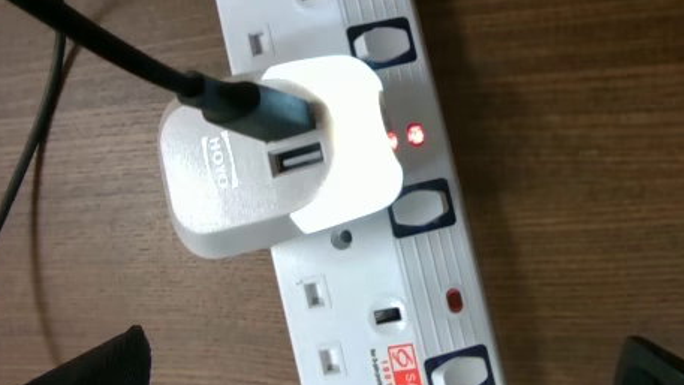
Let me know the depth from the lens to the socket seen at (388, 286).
6.1 inches
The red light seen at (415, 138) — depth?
6.1 inches
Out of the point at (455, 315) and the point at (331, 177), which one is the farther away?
the point at (455, 315)
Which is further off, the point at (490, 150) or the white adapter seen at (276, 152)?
the point at (490, 150)
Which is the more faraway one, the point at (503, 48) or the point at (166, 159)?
the point at (503, 48)
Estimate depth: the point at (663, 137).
5.9 inches
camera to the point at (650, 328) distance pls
6.0 inches
